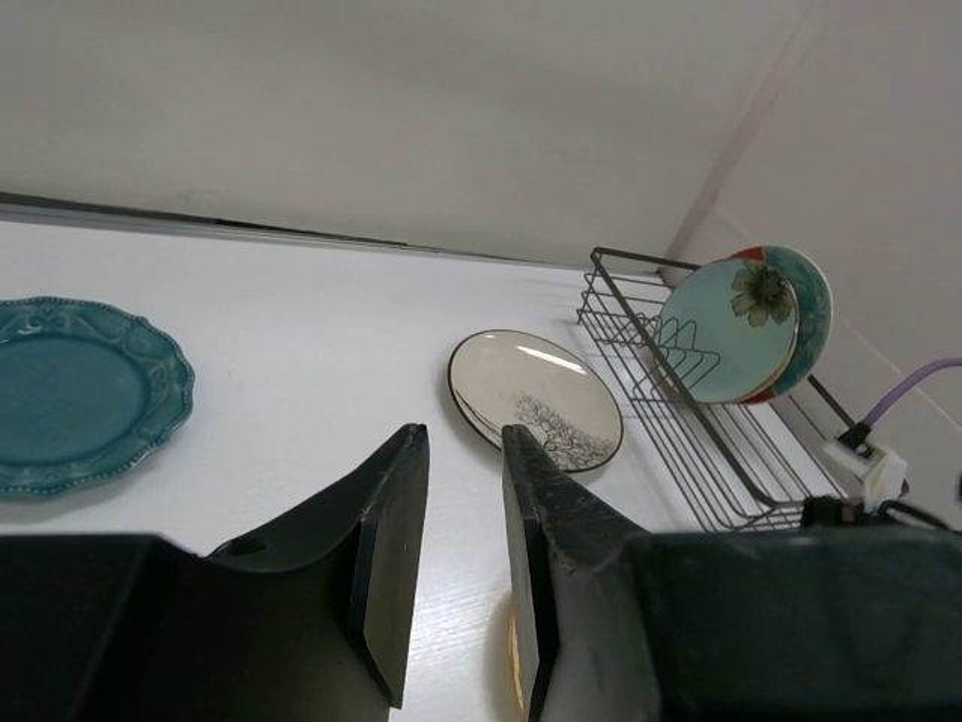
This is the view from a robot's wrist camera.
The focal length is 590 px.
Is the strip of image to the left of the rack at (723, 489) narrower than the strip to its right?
no

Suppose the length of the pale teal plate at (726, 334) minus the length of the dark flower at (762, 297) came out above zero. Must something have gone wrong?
no

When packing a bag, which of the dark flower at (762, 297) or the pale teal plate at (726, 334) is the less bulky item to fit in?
the dark flower

